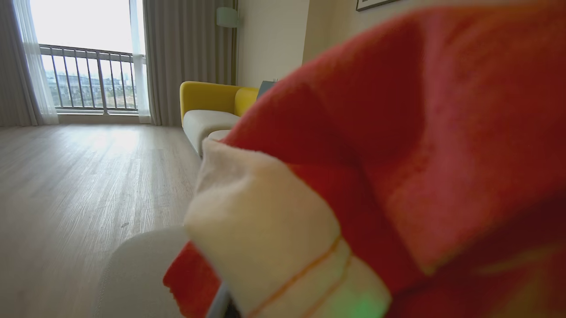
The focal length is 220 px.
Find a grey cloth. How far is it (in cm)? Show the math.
Pixel: (189, 44)
Opposite edges: (147, 63), (234, 59)
Size in the image = √((234 - 147)² + (63 - 59)²) = 87 px
Actual size ≈ 129.5 cm
Depth = focal length × actual size / size in the image = 220 × 129.5 / 87 = 327.5 cm
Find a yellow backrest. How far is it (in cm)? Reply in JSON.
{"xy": [246, 94], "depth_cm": 241.1}
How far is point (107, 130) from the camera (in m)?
2.670
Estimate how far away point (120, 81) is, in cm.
310.5
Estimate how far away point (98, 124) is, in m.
2.943
